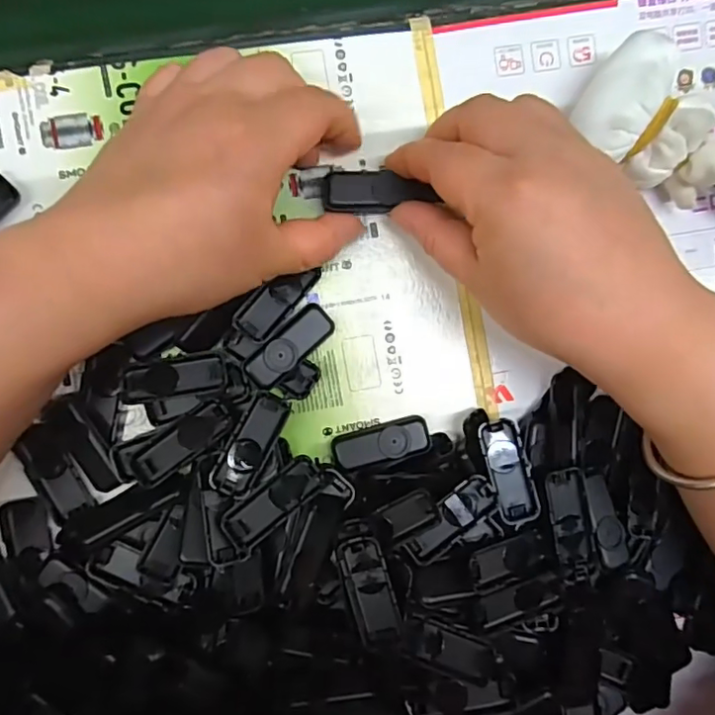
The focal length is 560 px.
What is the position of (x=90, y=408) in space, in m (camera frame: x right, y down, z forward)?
(-0.121, 0.023, 0.255)

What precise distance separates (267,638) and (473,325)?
0.167 metres

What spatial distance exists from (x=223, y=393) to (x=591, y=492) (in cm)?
17.7

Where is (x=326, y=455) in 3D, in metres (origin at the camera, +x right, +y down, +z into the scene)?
(-0.015, 0.046, 0.265)

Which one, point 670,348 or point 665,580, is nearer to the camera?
point 670,348

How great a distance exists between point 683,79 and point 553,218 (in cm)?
15.7

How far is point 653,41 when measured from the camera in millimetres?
238

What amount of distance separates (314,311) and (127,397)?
0.090 meters

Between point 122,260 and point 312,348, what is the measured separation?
0.309ft

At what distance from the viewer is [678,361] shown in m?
0.195

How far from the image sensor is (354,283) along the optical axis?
0.870 ft

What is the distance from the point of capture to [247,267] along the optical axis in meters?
0.212

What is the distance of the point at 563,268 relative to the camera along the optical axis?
0.195m

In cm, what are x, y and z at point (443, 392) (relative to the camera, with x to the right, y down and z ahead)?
(4.1, 1.7, 26.9)

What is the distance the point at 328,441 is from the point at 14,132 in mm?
198

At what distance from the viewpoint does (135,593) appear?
244 millimetres

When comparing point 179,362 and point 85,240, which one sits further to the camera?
point 179,362

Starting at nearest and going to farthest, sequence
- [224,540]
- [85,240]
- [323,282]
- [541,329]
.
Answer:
[85,240] < [541,329] < [224,540] < [323,282]

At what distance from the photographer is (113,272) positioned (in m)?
0.188

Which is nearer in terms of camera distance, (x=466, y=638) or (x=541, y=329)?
(x=541, y=329)

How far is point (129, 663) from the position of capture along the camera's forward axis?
0.790ft

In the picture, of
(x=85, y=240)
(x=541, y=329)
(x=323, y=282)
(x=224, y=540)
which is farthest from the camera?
(x=323, y=282)

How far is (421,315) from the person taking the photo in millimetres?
268
